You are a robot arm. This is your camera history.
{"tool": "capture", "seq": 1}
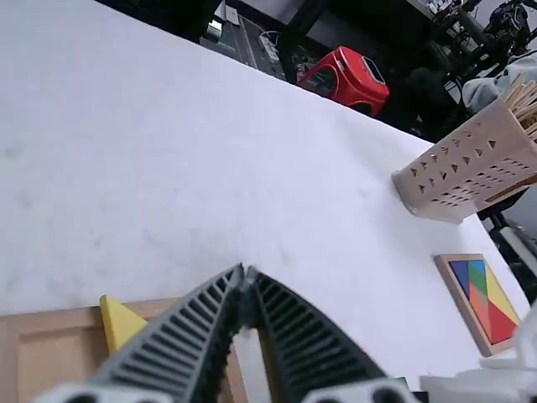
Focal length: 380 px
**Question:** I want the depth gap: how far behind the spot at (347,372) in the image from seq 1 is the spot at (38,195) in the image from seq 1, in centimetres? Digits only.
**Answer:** 12.3

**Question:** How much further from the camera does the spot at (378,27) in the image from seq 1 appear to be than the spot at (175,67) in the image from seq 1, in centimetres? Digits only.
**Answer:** 153.9

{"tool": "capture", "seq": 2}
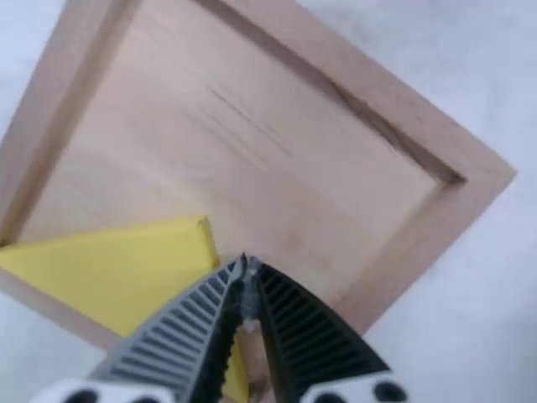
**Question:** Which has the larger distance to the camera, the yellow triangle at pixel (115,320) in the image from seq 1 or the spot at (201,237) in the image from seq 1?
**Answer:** spot at (201,237) in the image from seq 1

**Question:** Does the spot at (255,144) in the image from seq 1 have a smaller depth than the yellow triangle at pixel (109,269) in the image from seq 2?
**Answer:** No

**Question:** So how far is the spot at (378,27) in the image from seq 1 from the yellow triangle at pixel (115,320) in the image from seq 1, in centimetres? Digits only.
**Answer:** 200.4

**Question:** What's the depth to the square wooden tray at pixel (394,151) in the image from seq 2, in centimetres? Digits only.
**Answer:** 10.6

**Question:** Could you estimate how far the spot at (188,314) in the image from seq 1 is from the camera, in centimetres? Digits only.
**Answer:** 10.2

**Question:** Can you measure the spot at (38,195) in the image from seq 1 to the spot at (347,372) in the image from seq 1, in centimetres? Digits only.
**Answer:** 19.0

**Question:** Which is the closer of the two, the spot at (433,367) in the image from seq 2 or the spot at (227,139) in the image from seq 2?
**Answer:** spot at (227,139) in the image from seq 2

